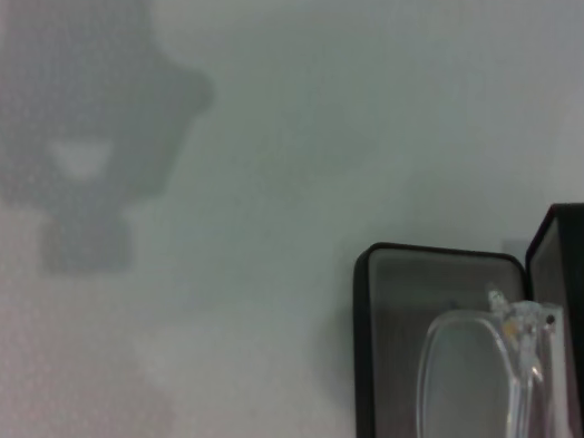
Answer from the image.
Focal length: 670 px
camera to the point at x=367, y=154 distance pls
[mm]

The depth is 275 millimetres.

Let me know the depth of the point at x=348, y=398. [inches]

9.5 inches from the camera.

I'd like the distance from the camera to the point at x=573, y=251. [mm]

194 millimetres or so.

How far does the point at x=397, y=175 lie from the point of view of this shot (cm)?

The camera is 27.5 centimetres from the point at x=397, y=175.

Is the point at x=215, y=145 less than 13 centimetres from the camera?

no

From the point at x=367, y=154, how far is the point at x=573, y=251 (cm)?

roughly 10.1 centimetres

